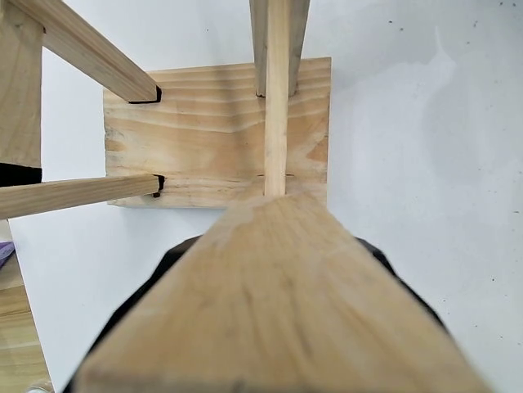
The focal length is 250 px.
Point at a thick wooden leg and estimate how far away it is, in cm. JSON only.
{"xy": [108, 187], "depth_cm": 15.6}
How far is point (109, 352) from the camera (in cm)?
4.0
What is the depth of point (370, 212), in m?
0.234
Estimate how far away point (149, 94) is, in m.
0.197
